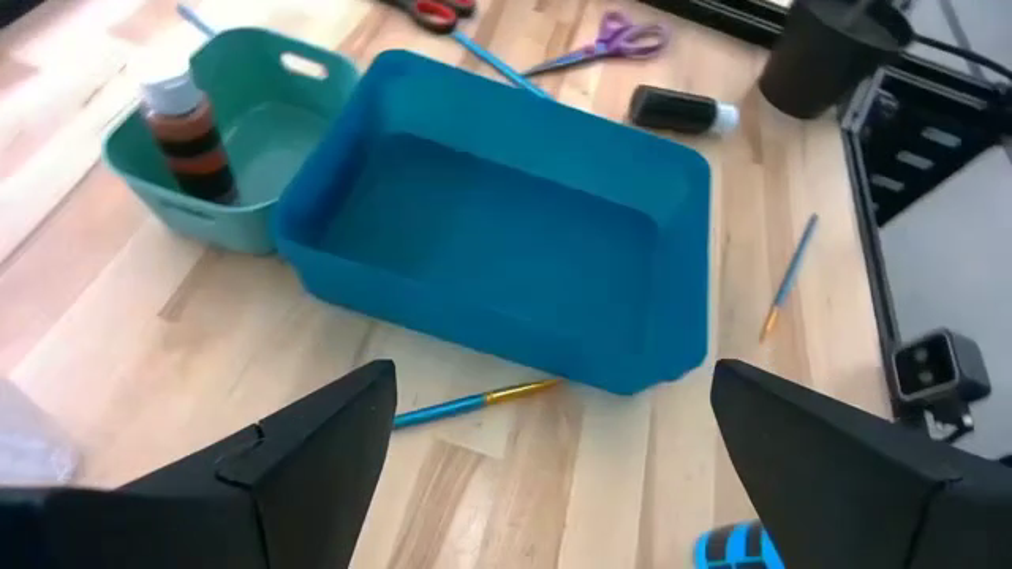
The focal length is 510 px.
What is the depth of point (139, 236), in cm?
32.2
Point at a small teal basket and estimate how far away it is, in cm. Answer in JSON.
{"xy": [271, 158], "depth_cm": 37.1}
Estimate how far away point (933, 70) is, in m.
0.634
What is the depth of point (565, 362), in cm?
30.7
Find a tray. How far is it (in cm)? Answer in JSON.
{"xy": [506, 237], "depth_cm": 38.4}
